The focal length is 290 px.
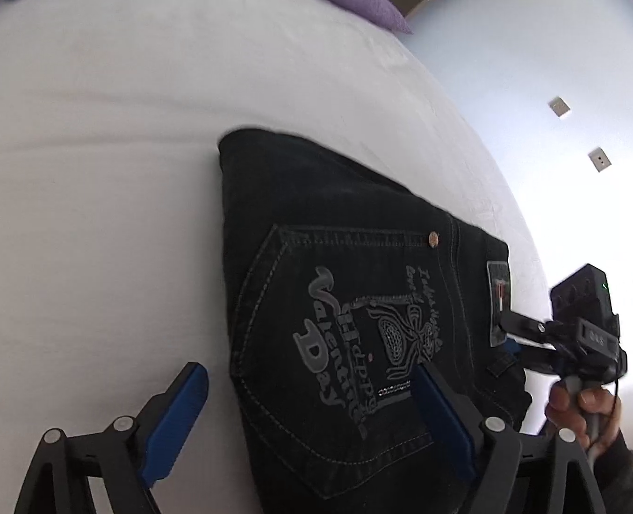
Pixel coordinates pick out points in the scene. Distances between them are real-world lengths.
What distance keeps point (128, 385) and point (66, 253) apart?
7.6cm

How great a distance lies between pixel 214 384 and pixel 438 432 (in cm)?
10.1

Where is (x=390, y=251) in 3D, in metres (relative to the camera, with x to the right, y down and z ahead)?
(0.045, -0.004, 0.172)

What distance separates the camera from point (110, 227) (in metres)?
0.13

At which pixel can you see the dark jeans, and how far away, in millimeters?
(356, 316), 144 millimeters

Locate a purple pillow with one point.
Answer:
(360, 1)

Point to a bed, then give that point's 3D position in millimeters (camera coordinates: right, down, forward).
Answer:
(75, 195), at (-139, -40, 121)

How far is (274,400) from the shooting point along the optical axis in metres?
0.11

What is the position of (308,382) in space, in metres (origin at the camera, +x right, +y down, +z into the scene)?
(-0.003, 0.054, 0.115)

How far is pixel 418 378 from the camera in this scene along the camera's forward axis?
0.10m

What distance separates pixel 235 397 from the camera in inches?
4.83

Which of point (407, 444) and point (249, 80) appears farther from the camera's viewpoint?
point (249, 80)

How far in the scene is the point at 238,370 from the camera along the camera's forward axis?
109 millimetres

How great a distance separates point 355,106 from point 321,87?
0.05 meters

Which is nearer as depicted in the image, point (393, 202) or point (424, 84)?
point (393, 202)

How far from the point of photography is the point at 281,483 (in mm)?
93

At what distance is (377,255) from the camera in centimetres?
16.6

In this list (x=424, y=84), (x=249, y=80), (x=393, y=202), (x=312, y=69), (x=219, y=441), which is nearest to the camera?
(x=219, y=441)

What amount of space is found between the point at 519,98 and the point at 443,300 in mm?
1748

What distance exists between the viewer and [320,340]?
127 millimetres
